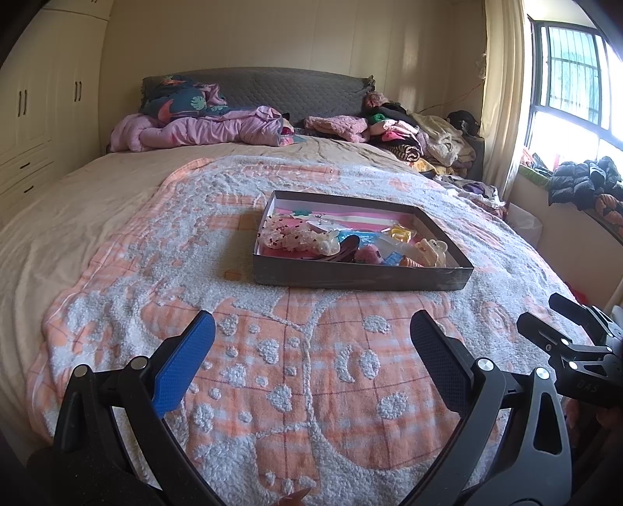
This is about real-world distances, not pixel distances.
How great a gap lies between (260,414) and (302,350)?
0.072 metres

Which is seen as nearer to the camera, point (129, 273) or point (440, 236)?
point (129, 273)

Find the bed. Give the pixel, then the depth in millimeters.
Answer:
(117, 218), 376 millimeters

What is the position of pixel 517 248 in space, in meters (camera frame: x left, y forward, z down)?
(-0.514, 0.433, 0.000)

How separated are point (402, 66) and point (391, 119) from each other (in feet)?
3.261

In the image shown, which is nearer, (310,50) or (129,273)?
(129,273)

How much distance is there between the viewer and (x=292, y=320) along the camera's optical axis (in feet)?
0.763

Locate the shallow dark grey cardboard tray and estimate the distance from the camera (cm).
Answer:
(362, 277), 27.3 cm

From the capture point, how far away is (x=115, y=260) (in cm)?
27.2

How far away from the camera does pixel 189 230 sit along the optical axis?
359mm

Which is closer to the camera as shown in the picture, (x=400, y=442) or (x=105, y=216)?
(x=400, y=442)

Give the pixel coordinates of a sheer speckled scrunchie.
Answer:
[286, 234]

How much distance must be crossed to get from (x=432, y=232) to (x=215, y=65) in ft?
7.651

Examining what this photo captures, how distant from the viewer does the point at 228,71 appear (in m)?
1.605

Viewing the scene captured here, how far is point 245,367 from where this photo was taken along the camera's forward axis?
0.589ft

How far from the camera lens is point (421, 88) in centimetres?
195.3

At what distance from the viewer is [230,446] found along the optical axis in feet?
0.403

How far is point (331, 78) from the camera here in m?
1.744

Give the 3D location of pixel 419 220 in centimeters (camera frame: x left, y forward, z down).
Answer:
(-22.0, 45.2, -5.5)

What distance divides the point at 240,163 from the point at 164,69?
79.10 inches
